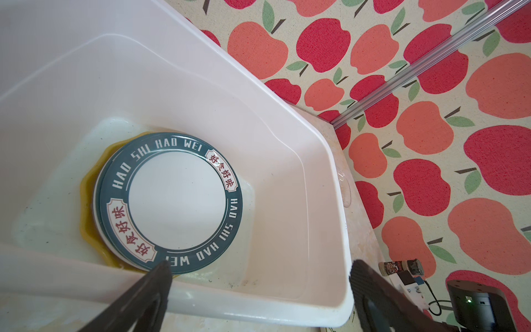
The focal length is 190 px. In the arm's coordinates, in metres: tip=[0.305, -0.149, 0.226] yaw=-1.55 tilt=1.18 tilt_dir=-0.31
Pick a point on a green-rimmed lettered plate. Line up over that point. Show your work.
Green-rimmed lettered plate: pixel (175, 201)
Spot straight below the gripper: (157, 285)
Offset right in the picture ≈ -0.012 m (as if seen from straight overhead; perspective puts the point's pixel right of the landing spot)
Offset up in the picture ≈ 0.090 m
Picture right, in the arm's axes = (cos(yaw), sin(yaw)) = (cos(-1.55), sin(-1.55)) = (0.021, -1.000)
Picture up, in the arm's axes = (-sin(yaw), cos(yaw)) = (1.000, 0.021)
Move = offset right × picture right + offset up × picture up = -0.012 × (0.021, -1.000) + 0.090 × (1.000, 0.021) = (0.090, 0.014) m
Target = tip + move = (0.305, -0.149) + (0.090, 0.014) = (0.395, -0.135) m
Length of the move = √(0.090² + 0.014²) = 0.091 m
Lined up before moving (within 0.02 m)? 0.091 ≥ 0.02, so no
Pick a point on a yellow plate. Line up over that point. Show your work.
Yellow plate: pixel (89, 230)
Spot straight below the gripper: (157, 285)
Offset right in the picture ≈ -0.086 m
Offset up in the picture ≈ 0.045 m
Picture right, in the arm's axes = (cos(yaw), sin(yaw)) = (cos(-1.55), sin(-1.55)) = (0.021, -1.000)
Picture up, in the arm's axes = (-sin(yaw), cos(yaw)) = (1.000, 0.021)
Move = offset right × picture right + offset up × picture up = -0.086 × (0.021, -1.000) + 0.045 × (1.000, 0.021) = (0.043, 0.087) m
Target = tip + move = (0.305, -0.149) + (0.043, 0.087) = (0.348, -0.062) m
Length of the move = √(0.043² + 0.087²) = 0.097 m
Lined up before moving (within 0.02 m)? 0.097 ≥ 0.02, so no
